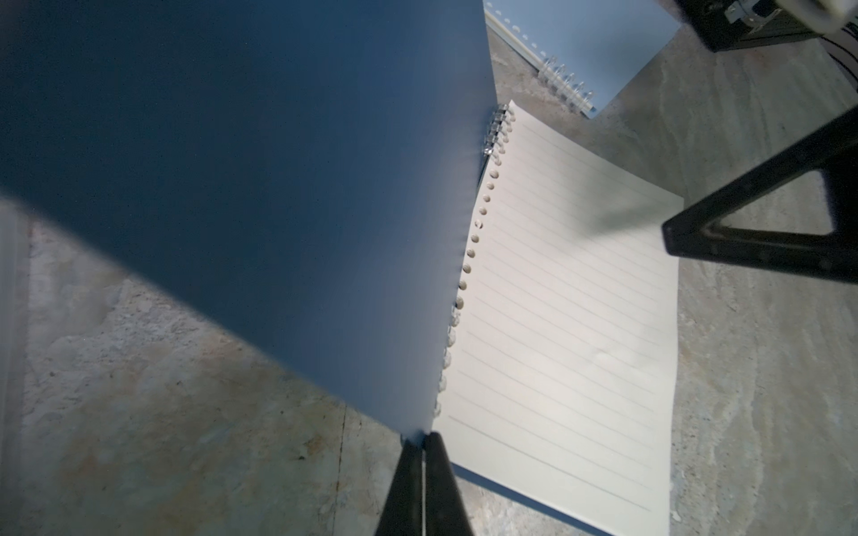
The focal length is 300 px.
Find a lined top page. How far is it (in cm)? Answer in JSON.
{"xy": [555, 400], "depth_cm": 16.0}
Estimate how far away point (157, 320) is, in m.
0.133
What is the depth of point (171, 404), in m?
0.124
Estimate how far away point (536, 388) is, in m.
0.160
